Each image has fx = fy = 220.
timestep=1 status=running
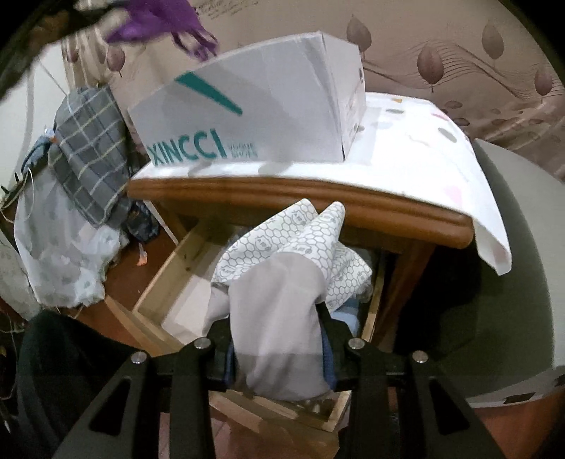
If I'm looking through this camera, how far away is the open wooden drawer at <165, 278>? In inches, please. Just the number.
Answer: 14.7
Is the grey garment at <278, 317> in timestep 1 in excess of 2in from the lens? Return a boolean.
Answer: True
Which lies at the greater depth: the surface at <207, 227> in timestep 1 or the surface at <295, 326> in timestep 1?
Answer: surface at <207, 227> in timestep 1
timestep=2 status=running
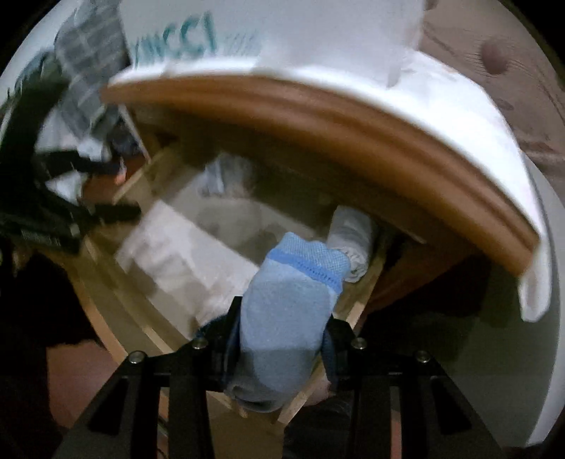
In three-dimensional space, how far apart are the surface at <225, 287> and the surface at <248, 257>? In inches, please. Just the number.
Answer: 1.8
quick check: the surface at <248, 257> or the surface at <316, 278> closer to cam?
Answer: surface at <316, 278>
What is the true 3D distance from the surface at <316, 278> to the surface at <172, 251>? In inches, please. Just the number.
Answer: 8.9
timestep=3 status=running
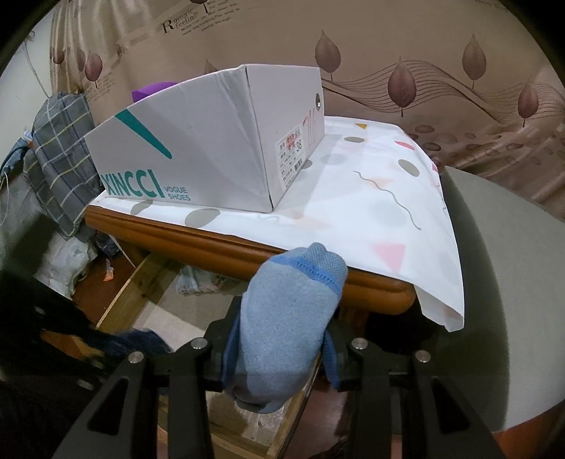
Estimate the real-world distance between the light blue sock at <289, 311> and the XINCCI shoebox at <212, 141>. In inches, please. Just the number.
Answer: 5.0
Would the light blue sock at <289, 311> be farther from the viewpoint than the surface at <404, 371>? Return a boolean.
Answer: True
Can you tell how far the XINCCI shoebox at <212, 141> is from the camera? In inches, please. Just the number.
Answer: 5.6
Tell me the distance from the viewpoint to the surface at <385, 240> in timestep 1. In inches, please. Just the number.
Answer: 7.6
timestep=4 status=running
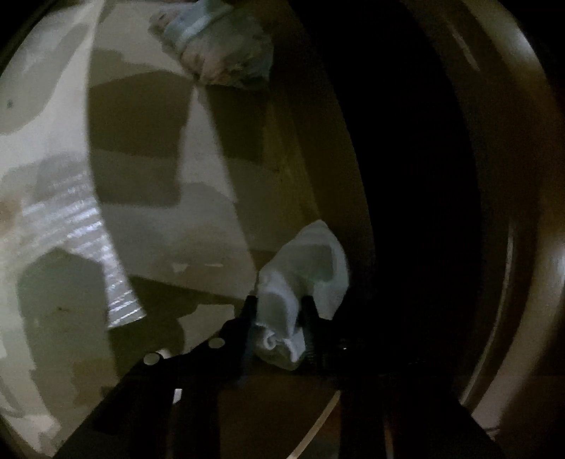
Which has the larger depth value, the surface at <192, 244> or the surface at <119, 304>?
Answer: surface at <192, 244>
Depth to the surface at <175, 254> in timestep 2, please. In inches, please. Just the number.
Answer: 10.3
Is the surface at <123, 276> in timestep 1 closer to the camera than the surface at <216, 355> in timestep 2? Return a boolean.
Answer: False
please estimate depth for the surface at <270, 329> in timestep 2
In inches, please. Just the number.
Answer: 3.6
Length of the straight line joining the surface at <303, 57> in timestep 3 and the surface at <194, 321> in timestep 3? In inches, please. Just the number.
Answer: 22.2
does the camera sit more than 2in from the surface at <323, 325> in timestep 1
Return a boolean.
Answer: True
